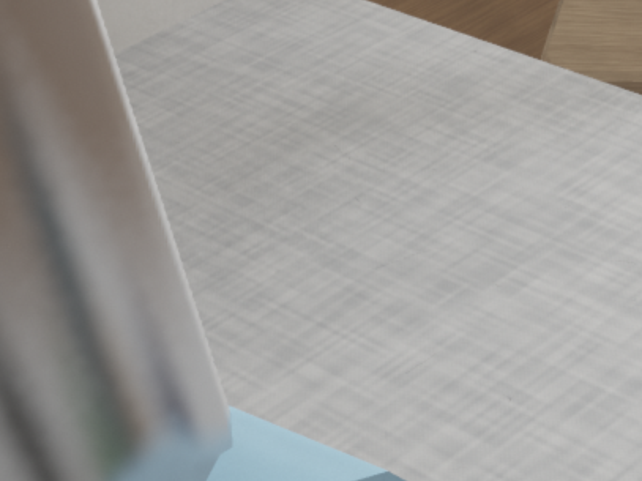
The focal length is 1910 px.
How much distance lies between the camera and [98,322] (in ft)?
0.936

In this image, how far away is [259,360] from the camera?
67.7 centimetres

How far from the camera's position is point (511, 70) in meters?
0.841

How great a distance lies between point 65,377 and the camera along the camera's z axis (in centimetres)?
28.4

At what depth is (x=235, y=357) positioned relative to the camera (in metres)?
0.681

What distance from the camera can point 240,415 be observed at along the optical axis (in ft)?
1.135

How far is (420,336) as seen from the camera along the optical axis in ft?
2.224
